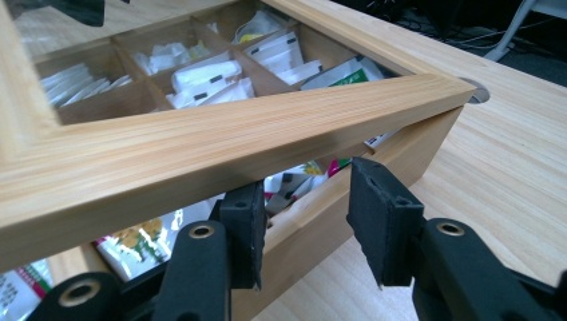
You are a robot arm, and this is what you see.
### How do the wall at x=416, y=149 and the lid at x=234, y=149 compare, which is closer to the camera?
lid

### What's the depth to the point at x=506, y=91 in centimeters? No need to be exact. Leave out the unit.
32

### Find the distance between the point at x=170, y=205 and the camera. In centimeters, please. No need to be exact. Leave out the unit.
7

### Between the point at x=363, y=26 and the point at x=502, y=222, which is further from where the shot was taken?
point at x=363, y=26

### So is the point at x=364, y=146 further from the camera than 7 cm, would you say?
Yes.

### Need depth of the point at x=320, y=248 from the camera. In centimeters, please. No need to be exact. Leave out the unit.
17

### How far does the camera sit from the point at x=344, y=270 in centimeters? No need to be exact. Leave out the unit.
19

